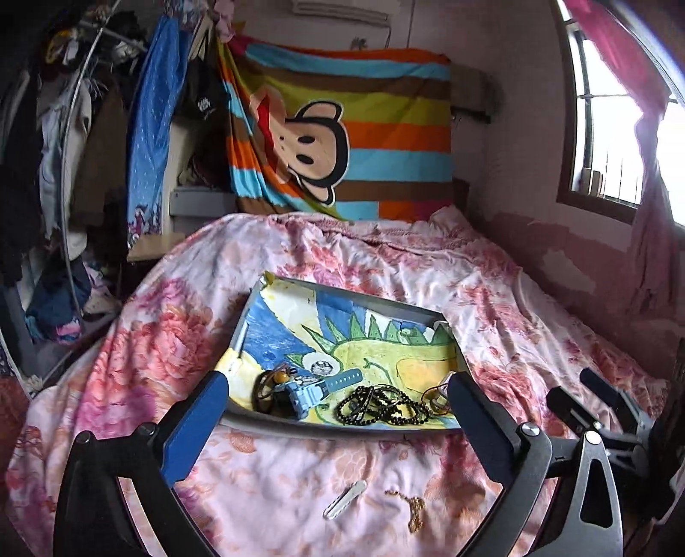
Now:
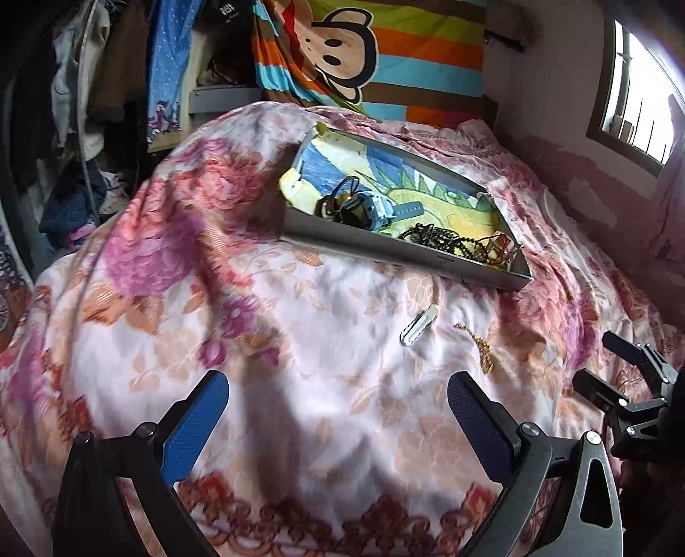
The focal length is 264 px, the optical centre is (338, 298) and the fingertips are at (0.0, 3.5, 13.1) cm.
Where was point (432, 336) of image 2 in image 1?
[356, 510]
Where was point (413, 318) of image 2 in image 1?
[340, 494]
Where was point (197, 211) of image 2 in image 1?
[150, 388]
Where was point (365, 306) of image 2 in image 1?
[292, 490]
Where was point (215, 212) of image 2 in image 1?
[168, 385]
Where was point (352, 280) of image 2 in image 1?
[282, 466]
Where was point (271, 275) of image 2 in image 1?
[210, 463]
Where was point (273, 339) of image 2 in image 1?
[209, 524]
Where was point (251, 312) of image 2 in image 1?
[193, 503]
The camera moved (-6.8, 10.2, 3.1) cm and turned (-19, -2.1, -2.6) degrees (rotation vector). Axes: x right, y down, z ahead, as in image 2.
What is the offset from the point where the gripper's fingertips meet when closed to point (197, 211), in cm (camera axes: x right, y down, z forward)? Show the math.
Match in image 1: (150, 388)
Lens distortion: too large to triangulate
Depth by eye ≈ 23.5 cm
Right of the camera ≈ -14.7 cm
Down from the camera ≈ -9.1 cm
From the fingertips = (right, down, depth) - fingertips = (-14.7, -9.1, 23.5) - (0.0, 3.5, 13.1) = (-14.7, -12.6, 10.4) cm
Between the fingers? no
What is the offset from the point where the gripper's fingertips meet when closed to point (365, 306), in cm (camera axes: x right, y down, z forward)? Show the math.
Match in image 1: (292, 490)
Lens distortion: too large to triangulate
Depth by eye ≈ 22.7 cm
Right of the camera = (x - centre x) · depth / focal length = (365 - 338) · 22.7 / 264 = 2.3 cm
Down from the camera = (y - centre y) · depth / focal length = (306 - 298) · 22.7 / 264 = 0.7 cm
From the fingertips = (right, down, depth) - fingertips = (2.3, 0.7, 22.7) - (0.0, 3.5, 13.1) = (2.3, -2.8, 9.6) cm
Between the fingers? no
